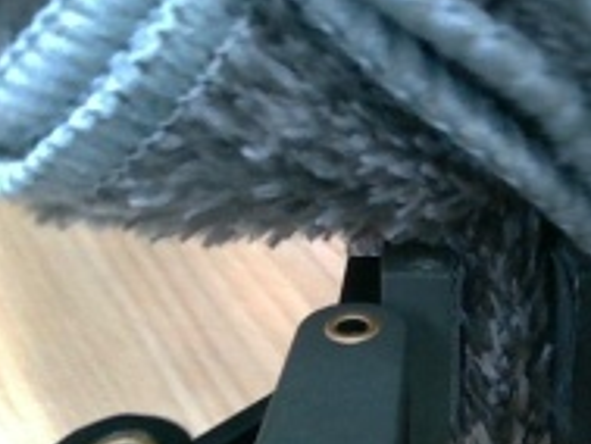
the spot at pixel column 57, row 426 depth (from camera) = 15.8cm.
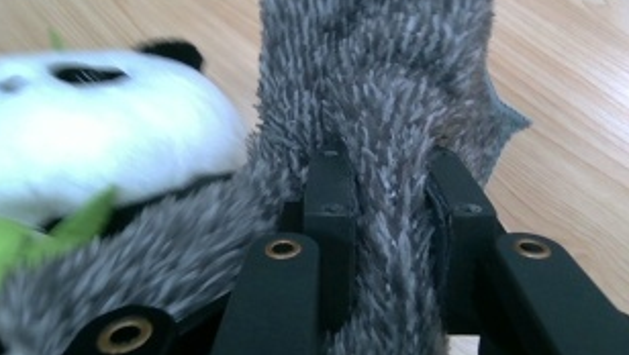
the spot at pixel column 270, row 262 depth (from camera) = 6.8cm.
